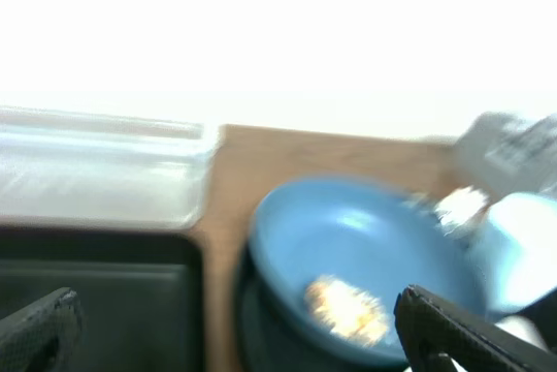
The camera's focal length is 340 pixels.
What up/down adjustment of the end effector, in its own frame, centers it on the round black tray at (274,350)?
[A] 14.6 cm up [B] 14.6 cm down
B
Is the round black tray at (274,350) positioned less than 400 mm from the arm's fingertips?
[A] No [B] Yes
B
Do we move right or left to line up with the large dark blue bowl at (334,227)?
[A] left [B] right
B
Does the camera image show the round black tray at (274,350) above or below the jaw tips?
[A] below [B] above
A
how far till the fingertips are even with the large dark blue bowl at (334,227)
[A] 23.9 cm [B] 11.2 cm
A
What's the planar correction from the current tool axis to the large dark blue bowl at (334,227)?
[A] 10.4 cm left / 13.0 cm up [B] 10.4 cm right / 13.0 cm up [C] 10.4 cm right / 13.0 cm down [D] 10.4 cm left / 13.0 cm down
C
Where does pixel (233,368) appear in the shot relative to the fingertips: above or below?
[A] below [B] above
A
